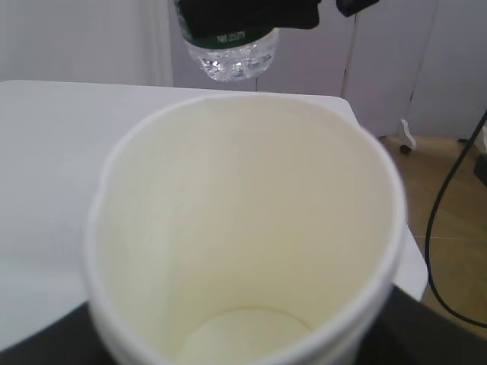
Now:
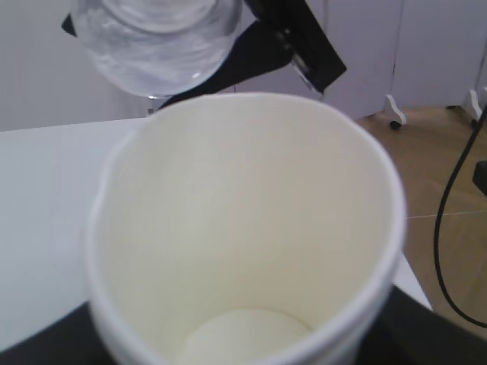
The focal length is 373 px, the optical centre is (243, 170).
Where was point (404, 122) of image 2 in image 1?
[414, 147]
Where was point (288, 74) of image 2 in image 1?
[309, 85]
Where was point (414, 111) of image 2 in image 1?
[425, 138]
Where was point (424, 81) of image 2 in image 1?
[439, 111]
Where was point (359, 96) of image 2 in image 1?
[374, 116]
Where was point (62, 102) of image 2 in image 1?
[98, 73]
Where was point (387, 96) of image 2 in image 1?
[401, 120]
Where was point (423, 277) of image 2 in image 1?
hidden
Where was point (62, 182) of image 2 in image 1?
[105, 127]
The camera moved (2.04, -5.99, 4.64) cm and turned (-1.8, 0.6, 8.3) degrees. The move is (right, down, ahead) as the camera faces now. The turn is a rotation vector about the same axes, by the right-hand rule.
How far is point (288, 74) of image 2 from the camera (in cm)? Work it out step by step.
Same point in image 1: (309, 85)
Lens distortion: small
Without the rotation = (309, 85) rotated by (1.8, -0.6, -8.3) degrees = (292, 64)
Disparity in y = 64 - 74 = -10 px
Pixels from centre = 64 - 170 = -106 px
Depth = (focal length * move down - pixels from centre * move ahead) / disparity = (373 * (-5.99) - (-106) * 4.64) / (-10) = (-2234.27 - (-491.84)) / (-10) = -1742.43 / (-10) = 174.2 cm
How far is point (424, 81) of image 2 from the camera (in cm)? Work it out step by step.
Same point in image 1: (439, 111)
Lens distortion: small
Without the rotation = (439, 111) rotated by (1.8, -0.6, -8.3) degrees = (424, 72)
Disparity in y = 72 - 81 = -9 px, too small to triangulate
Depth by eye ~ 198.5 cm
